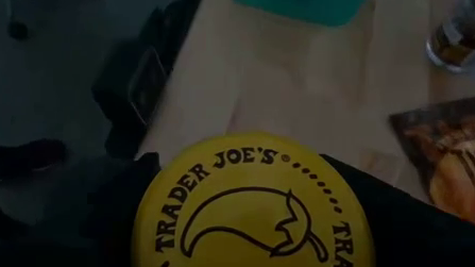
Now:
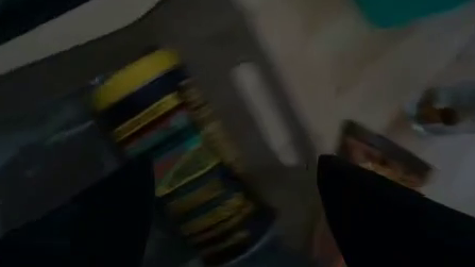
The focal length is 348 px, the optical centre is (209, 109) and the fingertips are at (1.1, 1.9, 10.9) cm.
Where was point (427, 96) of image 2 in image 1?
[440, 38]
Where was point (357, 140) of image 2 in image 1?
[414, 127]
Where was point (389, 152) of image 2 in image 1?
[456, 114]
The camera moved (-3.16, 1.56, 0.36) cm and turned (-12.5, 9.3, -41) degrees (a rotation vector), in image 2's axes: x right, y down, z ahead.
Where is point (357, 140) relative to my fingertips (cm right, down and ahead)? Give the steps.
Same point in image 1: (414, 127)
Lens distortion: small
Corrected for the turn = (414, 127) rotated by (12.5, -9.3, 41) degrees = (314, 158)
Parallax in x = 314 - 357 = -43 px
Pixels from centre = 314 - 209 = 105 px
Depth = (focal length × move right - pixels from centre × move ahead) / parallax = (348 × (-3.16) - 105 × 0.36) / (-43) = (-1099.68 - 37.8) / (-43) = -1137.48 / (-43) = 26.5 cm
Right of the camera = (x - centre x) × depth / focal length = (357 - 209) × 26.5 / 348 = 11.3 cm
Down from the camera = (y - centre y) × depth / focal length = (140 - 109) × 26.5 / 348 = 2.4 cm
Offset = (right, down, depth) - fingertips = (11.3, 2.4, 26.5) - (1.1, 1.9, 10.9) = (10.2, 0.5, 15.6) cm
Between the fingers? no
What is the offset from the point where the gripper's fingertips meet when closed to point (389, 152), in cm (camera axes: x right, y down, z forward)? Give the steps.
Same point in image 1: (456, 114)
Lens distortion: small
Corrected for the turn = (456, 114) rotated by (12.5, -9.3, 41) degrees = (347, 173)
Parallax in x = 347 - 389 = -42 px
Pixels from centre = 347 - 209 = 138 px
Depth = (focal length × move right - pixels from centre × move ahead) / parallax = (348 × (-3.16) - 138 × 0.36) / (-42) = (-1099.68 - 49.68) / (-42) = -1149.36 / (-42) = 27.4 cm
Right of the camera = (x - centre x) × depth / focal length = (389 - 209) × 27.4 / 348 = 14.2 cm
Down from the camera = (y - centre y) × depth / focal length = (152 - 109) × 27.4 / 348 = 3.4 cm
Offset = (right, down, depth) - fingertips = (14.2, 3.4, 27.4) - (1.1, 1.9, 10.9) = (13.1, 1.5, 16.5) cm
Between the fingers? no
